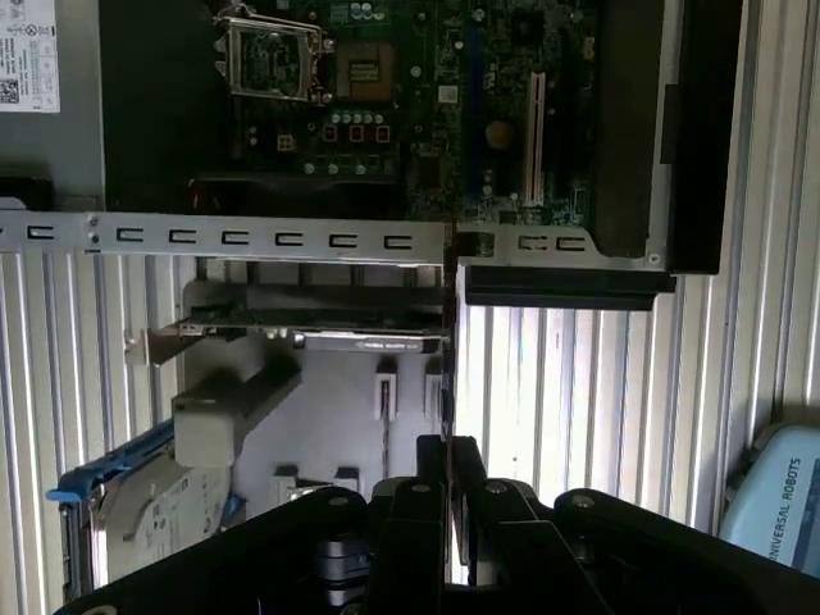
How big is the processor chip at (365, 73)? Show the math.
Real span ≈ 3.9 cm
Edges: (365, 42), (365, 101)
Apparent span = 101 - 42 = 59 px
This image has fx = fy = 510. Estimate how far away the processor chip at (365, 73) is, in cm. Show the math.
Depth = focal length · real span / apparent span = 510 · 3.9 / 59 = 33.7 cm
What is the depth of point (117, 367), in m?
0.391
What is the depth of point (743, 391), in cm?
37.4
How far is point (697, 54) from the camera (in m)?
0.196
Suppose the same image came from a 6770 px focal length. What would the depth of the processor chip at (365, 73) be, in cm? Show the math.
Depth = focal length · real span / apparent span = 6770 · 3.9 / 59 = 447.5 cm
